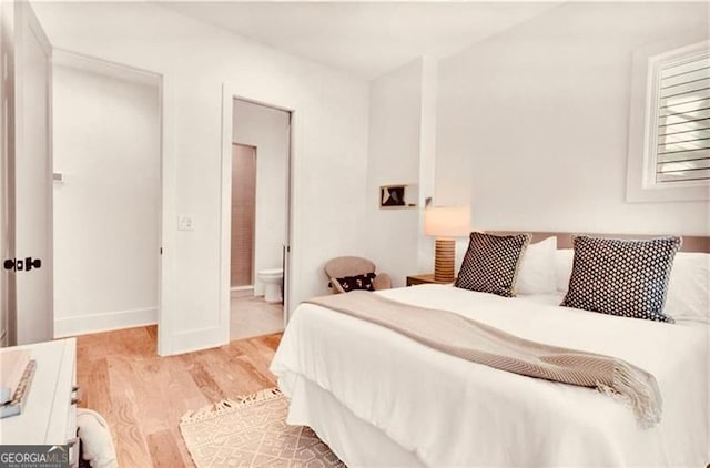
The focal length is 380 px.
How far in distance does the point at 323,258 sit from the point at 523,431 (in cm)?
318

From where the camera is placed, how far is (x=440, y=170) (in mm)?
3730

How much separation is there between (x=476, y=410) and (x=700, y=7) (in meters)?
2.69

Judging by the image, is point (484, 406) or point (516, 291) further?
point (516, 291)

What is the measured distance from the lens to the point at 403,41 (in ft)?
11.2

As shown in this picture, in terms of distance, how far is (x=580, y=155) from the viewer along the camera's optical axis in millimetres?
2668

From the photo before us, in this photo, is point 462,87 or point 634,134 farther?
point 462,87

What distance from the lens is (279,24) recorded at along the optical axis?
126 inches

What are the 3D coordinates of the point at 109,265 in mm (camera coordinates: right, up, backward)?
(-2497, -321, -3814)

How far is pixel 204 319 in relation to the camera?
3312mm

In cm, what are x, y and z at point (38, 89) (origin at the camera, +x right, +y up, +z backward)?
(-181, 83, -215)

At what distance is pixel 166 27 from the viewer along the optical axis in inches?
119

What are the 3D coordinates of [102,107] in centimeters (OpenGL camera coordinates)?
(-249, 125, -370)

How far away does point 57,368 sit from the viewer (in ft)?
3.55

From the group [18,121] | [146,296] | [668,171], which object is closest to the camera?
[18,121]

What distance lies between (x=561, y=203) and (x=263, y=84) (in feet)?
9.15

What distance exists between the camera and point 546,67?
2900mm

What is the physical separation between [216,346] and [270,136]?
3.28 metres

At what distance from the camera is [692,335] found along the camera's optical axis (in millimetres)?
1568

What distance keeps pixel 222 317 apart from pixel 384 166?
2.25 meters

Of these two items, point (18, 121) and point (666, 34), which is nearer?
point (18, 121)

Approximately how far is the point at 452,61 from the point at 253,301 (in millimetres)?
3839

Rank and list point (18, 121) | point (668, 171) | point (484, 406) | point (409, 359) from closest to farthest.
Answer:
point (484, 406)
point (409, 359)
point (18, 121)
point (668, 171)
